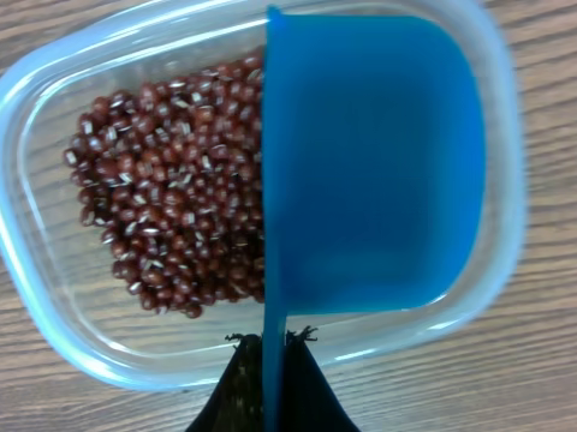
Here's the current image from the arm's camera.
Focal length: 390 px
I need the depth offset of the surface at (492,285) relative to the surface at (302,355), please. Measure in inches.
4.9 in.
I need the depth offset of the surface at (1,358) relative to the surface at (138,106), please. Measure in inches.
1.9 in.
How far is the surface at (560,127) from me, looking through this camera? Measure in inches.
7.2 in.
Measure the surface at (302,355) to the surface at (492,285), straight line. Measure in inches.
6.4 in.
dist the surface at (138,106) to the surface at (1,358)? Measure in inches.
6.5 in.
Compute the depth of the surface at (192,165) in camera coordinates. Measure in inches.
6.4 in.
